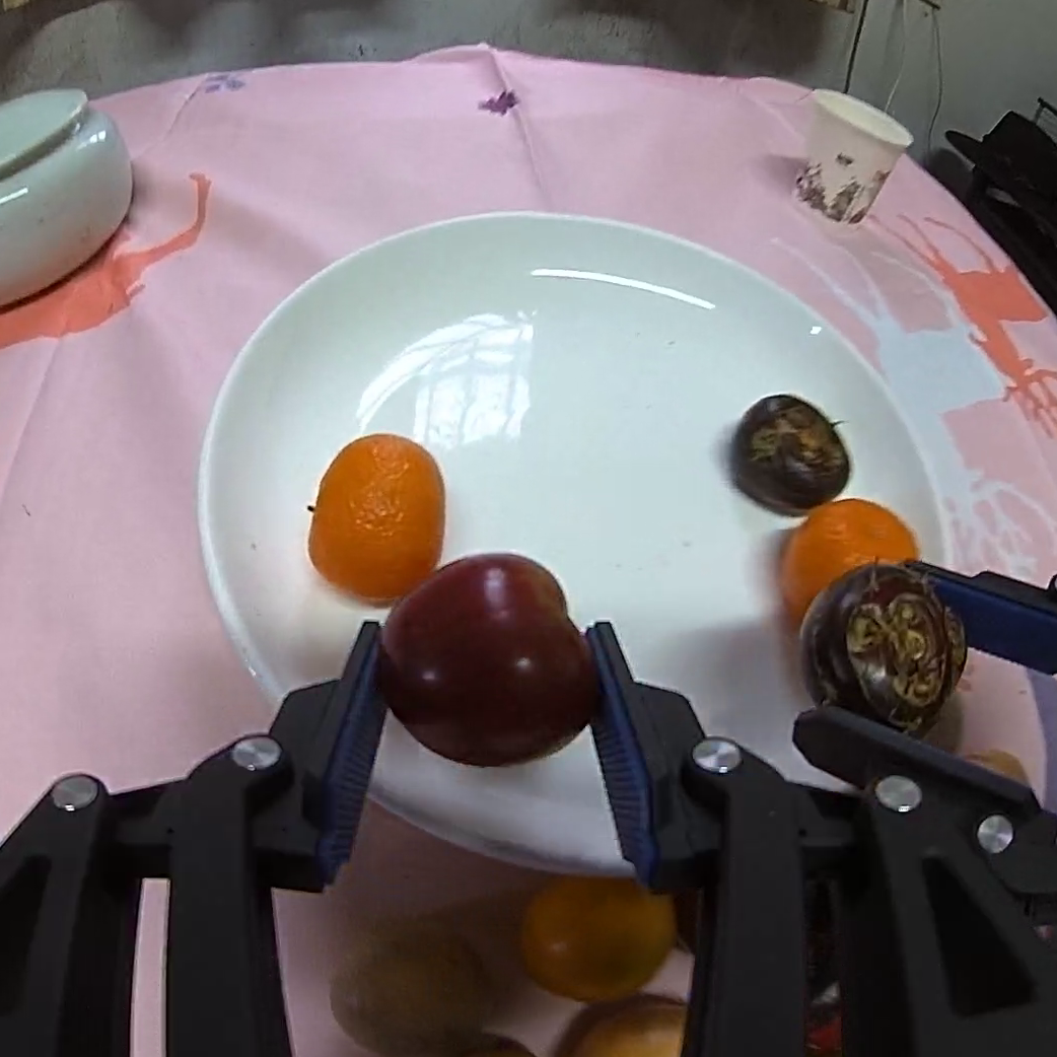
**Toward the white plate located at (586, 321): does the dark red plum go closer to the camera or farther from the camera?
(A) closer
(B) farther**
B

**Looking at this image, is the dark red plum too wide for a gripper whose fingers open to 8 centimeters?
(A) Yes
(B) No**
B

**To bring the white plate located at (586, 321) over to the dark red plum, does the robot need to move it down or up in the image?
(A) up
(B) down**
B

